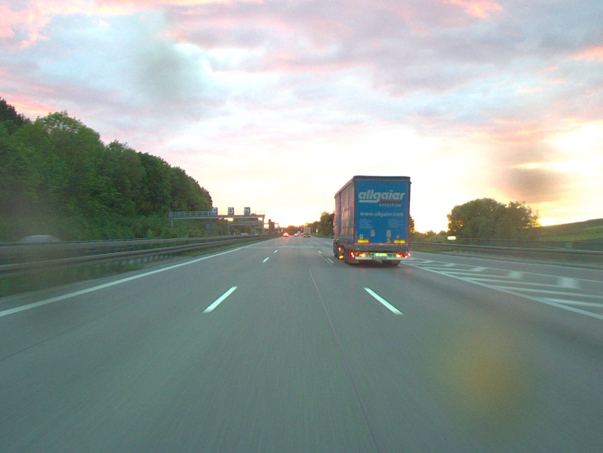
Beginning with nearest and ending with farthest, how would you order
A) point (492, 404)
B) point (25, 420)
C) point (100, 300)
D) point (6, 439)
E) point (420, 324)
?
point (6, 439) < point (25, 420) < point (492, 404) < point (420, 324) < point (100, 300)

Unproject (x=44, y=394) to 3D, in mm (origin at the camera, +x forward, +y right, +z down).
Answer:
(6366, -2410, 1498)

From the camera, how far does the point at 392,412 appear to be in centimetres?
578

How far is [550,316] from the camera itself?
12576 mm

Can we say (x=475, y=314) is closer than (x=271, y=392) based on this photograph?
No

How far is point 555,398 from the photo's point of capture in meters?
6.33

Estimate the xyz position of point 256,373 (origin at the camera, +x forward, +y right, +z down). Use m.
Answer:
(7.32, -0.49, 1.52)

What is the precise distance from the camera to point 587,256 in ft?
114

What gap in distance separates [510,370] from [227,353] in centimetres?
345

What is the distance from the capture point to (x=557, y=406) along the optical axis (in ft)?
19.7

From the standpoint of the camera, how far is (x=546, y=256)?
38.3 metres

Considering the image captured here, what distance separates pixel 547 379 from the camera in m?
7.09

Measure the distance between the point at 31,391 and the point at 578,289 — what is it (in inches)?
619

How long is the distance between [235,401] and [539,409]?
8.92 ft

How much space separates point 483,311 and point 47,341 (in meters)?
8.20

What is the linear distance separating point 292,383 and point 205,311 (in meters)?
6.60

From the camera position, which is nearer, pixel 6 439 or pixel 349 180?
pixel 6 439

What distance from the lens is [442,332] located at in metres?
10.4

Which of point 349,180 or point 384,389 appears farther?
point 349,180

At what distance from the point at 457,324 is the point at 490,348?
2396mm

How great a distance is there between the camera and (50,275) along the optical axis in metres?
21.2

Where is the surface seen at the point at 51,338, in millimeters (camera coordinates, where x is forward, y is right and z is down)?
(9775, -3599, 1532)

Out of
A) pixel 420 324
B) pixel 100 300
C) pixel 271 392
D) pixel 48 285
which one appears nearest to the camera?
pixel 271 392
